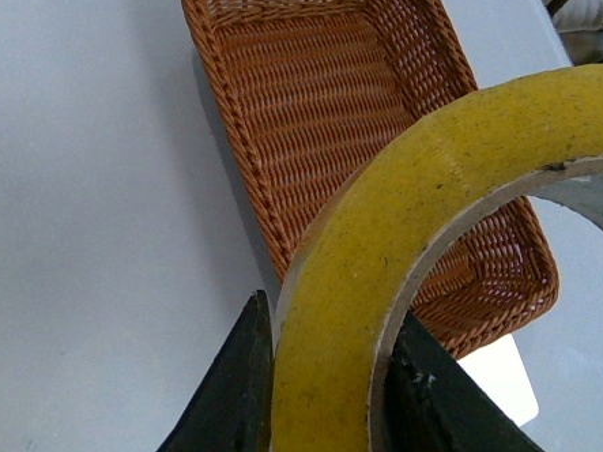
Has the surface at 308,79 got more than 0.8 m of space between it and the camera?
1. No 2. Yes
1. No
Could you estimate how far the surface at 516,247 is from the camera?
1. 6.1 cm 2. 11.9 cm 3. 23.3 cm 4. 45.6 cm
4. 45.6 cm
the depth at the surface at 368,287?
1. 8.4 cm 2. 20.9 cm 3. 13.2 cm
1. 8.4 cm
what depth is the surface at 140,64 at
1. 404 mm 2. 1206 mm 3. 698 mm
1. 404 mm
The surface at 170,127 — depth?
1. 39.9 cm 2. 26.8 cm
1. 39.9 cm
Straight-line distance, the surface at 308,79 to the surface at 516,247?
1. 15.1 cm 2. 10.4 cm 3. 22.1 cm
3. 22.1 cm
